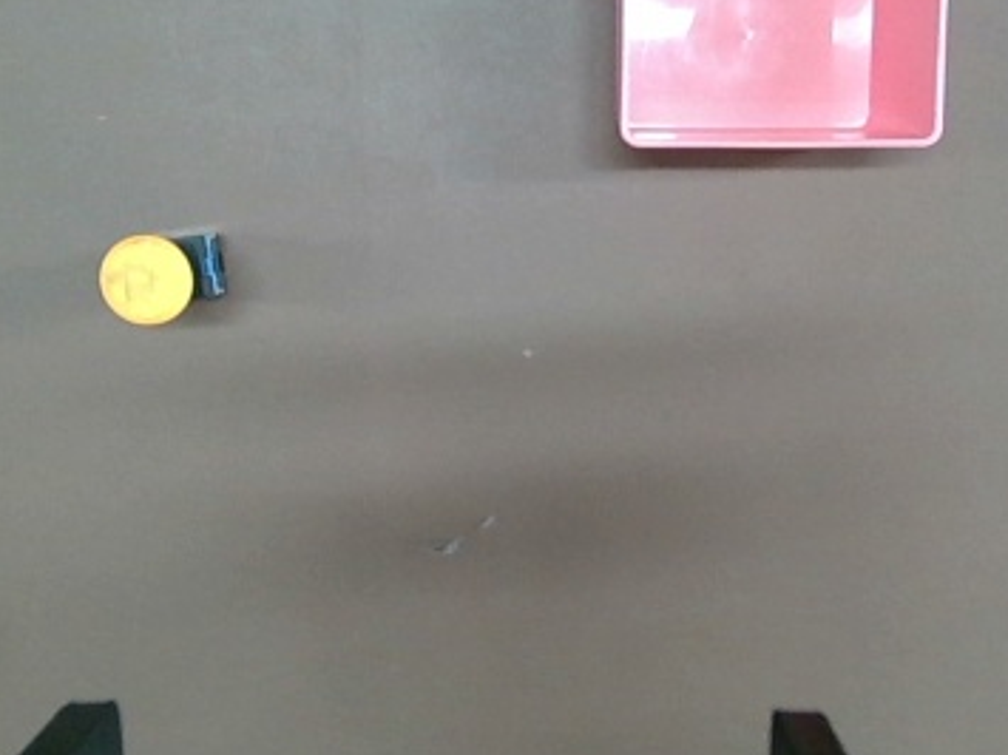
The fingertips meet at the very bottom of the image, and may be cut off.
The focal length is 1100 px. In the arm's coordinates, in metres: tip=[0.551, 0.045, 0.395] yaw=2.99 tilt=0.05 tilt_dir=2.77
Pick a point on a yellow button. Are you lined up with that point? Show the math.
Yellow button: at (146, 276)
Spot straight below the gripper: (462, 357)
Error right in the image ≈ -0.134 m
Error up in the image ≈ 0.049 m
Image right, in the arm's axes = (cos(yaw), sin(yaw)) = (cos(2.99), sin(2.99)) = (-0.989, 0.151)
Image up, in the arm's axes = (-sin(yaw), cos(yaw)) = (-0.151, -0.989)
Move = error right × image right + error up × image up = -0.134 × (-0.989, 0.151) + 0.049 × (-0.151, -0.989) = (0.125, -0.069) m
Goal = tip + move = (0.551, 0.045) + (0.125, -0.069) = (0.676, -0.024) m
Length of the move = √(0.125² + (-0.069)²) = 0.143 m
Lined up (within 0.02 m)? 0.143 ≥ 0.02, so no
